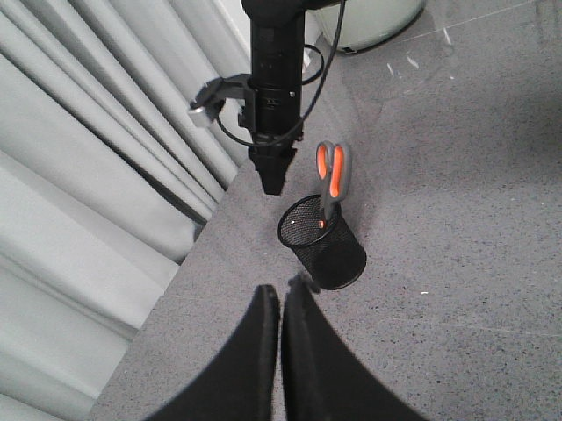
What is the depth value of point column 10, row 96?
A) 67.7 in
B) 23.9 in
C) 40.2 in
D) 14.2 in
B)
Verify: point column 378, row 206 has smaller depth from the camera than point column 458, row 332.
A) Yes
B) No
B)
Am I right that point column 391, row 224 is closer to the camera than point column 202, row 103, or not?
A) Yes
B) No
B)
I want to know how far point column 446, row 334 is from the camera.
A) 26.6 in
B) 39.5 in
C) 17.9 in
C)
